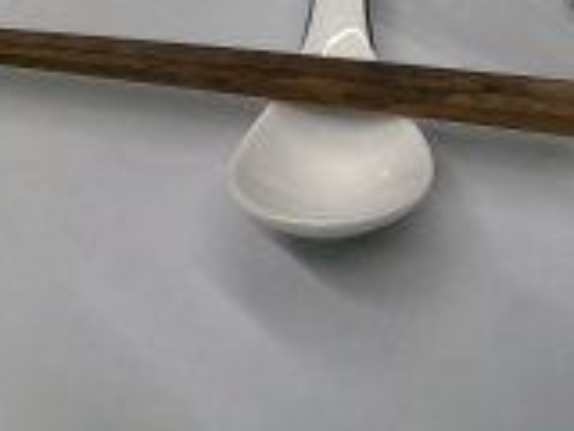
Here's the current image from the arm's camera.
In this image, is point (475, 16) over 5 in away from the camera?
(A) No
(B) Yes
B
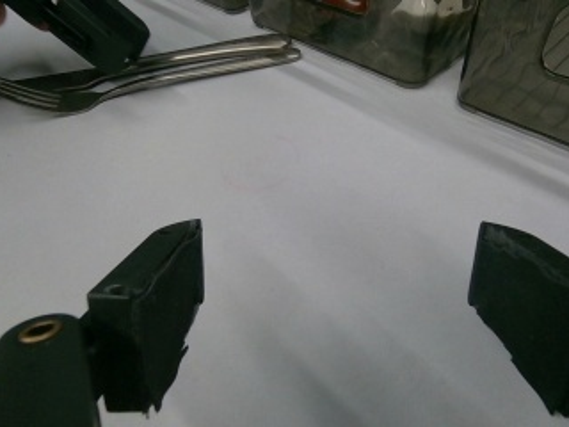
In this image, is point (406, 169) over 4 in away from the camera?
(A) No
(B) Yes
B
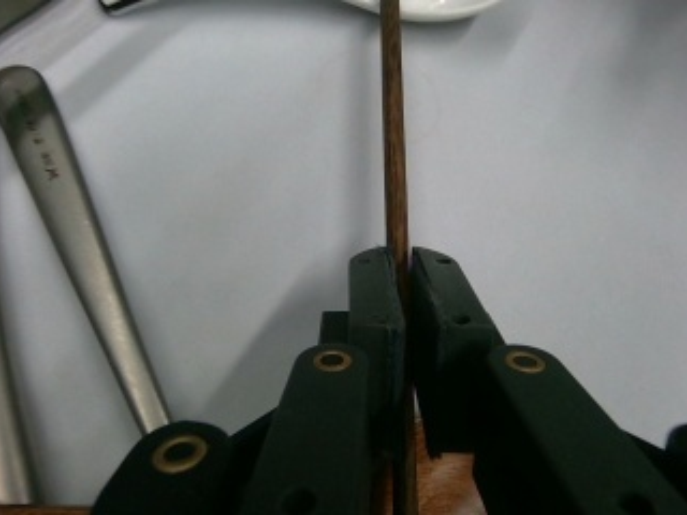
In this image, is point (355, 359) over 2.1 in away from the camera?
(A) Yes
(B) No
A
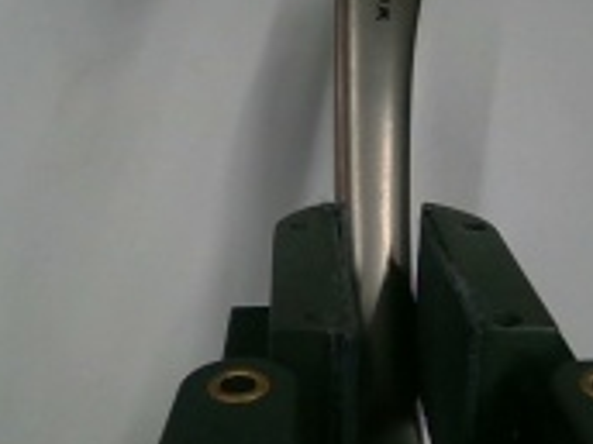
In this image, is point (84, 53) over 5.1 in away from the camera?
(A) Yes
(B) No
A
